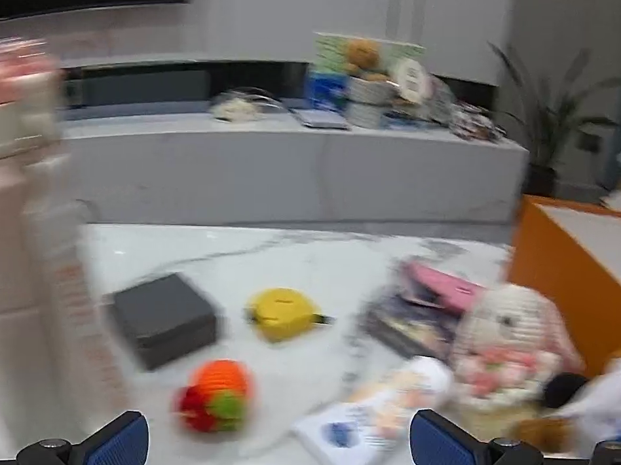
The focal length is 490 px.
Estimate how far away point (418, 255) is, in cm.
53.5
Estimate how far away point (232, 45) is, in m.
1.377
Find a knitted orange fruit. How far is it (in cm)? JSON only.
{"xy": [215, 388], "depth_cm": 29.8}
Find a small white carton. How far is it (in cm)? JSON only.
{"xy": [373, 420], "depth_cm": 32.6}
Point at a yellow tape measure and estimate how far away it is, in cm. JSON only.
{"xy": [281, 312], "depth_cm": 40.1}
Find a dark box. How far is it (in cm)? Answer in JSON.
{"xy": [163, 319], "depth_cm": 36.2}
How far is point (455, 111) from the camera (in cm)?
152.5
